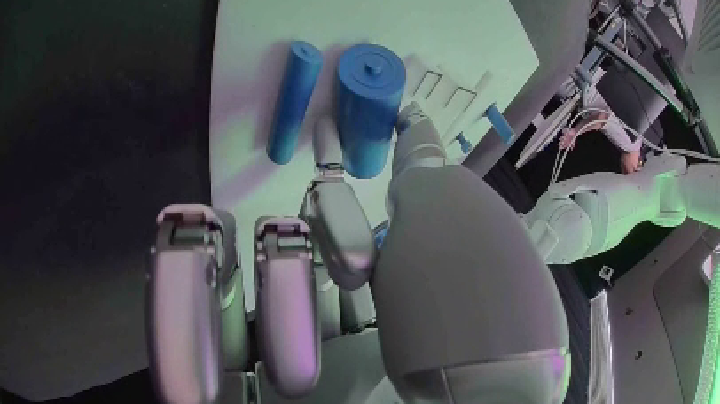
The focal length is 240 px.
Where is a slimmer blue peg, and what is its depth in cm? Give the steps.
Location: (291, 100)
Opposite edges: (278, 164), (308, 45)
Size in pixels = √((308 - 278)² + (164 - 45)²) = 123 px
Actual size ≈ 5.0 cm
Depth = focal length · actual size / size in pixels = 240 · 5.0 / 123 = 9.8 cm
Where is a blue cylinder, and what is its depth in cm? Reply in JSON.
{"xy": [369, 110], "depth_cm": 10.4}
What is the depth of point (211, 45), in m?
0.072
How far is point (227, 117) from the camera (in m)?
0.095
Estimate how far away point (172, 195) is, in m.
0.102
